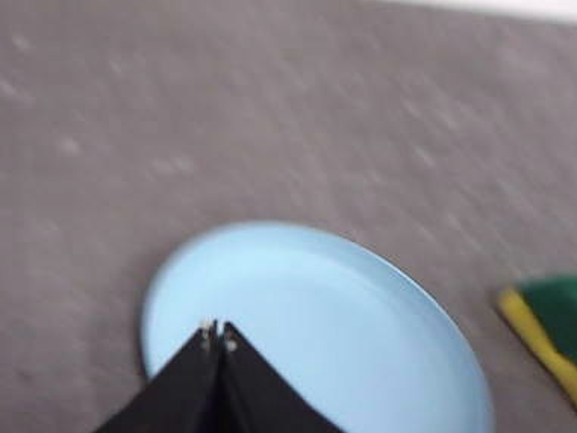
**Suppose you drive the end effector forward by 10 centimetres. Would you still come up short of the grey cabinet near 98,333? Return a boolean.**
not found

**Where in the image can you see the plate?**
327,350

